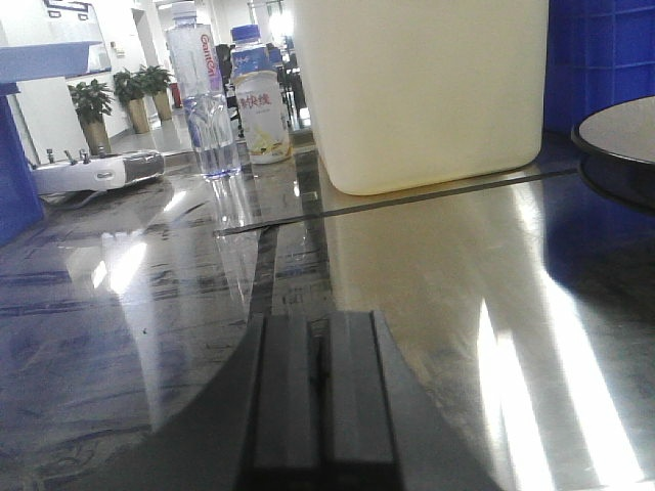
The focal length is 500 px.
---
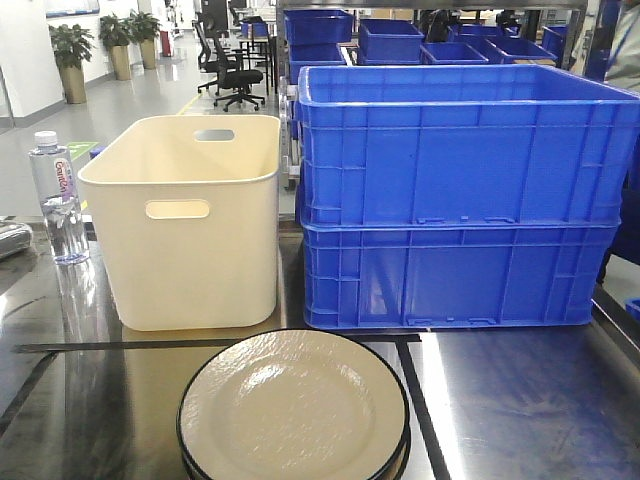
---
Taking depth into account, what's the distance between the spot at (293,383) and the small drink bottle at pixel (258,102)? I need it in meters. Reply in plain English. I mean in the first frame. Approximately 0.643 m.
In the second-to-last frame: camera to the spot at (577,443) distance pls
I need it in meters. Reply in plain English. I'd estimate 0.200 m.
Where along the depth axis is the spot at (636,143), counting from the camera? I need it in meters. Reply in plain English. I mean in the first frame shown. Around 0.356 m.
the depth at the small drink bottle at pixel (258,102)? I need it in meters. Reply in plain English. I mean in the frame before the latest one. It's 0.697 m away.
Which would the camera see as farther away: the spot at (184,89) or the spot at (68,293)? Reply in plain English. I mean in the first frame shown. The more distant is the spot at (184,89).
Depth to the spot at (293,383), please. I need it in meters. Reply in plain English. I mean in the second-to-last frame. 0.088 m.
